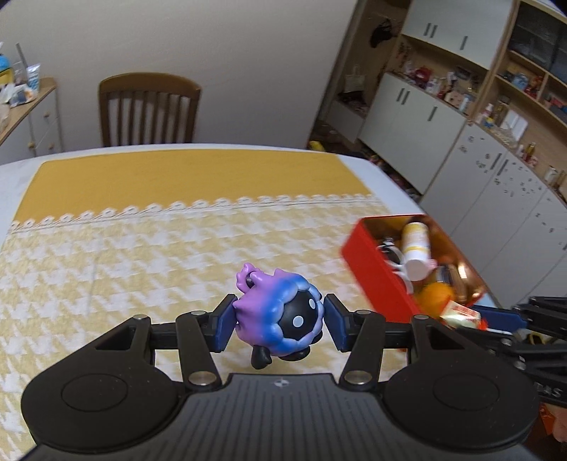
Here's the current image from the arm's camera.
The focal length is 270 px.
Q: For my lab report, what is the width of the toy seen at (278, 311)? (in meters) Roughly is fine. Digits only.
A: 0.04
